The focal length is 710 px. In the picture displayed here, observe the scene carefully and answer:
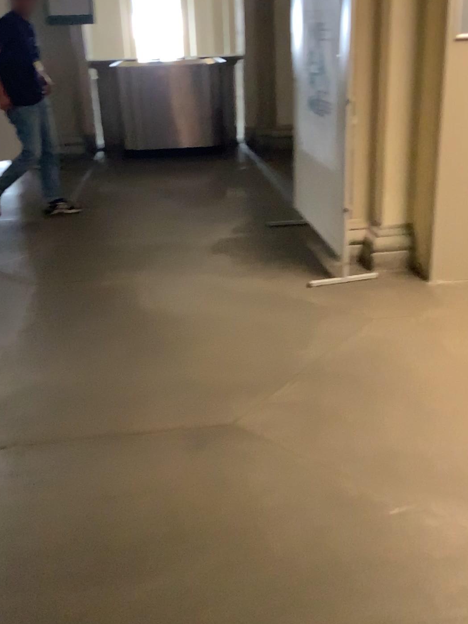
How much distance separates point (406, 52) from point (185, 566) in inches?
120

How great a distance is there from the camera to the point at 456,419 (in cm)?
275

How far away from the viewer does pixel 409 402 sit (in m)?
2.88

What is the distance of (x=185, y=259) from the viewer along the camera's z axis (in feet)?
15.0

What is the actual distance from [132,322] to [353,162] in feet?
5.47

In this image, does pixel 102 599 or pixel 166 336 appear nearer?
pixel 102 599

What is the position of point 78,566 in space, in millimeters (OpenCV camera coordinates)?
(-453, 744, 2130)

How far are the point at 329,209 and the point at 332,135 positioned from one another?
1.54ft

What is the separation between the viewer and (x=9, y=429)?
9.24ft

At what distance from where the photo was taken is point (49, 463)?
260cm

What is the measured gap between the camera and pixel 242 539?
220 centimetres

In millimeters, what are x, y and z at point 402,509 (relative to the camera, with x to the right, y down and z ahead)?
(539, 630, 2296)

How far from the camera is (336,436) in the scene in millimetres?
2689

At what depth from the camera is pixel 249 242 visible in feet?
15.8

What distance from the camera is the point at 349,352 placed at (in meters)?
3.32

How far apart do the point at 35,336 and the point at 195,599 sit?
196 cm

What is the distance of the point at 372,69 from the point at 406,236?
3.29 ft

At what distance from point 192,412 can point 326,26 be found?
2616 mm

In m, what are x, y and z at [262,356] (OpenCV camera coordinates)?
(0.13, 0.20, 3.31)
